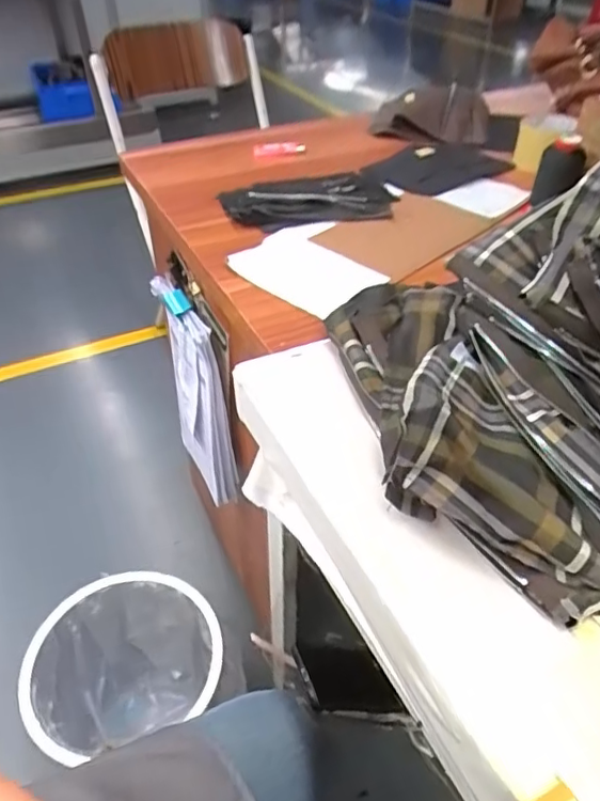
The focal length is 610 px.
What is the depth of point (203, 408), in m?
0.899
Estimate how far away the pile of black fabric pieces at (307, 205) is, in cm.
82.0
